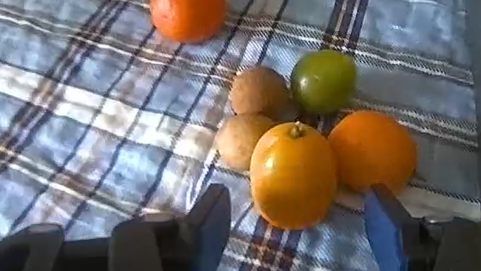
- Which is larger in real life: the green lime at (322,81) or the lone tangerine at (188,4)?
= lone tangerine
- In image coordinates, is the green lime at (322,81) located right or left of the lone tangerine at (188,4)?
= right
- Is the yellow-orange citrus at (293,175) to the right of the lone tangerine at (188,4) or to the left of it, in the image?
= right
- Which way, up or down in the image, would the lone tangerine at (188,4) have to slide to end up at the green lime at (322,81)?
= down
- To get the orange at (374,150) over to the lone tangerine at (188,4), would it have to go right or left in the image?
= left
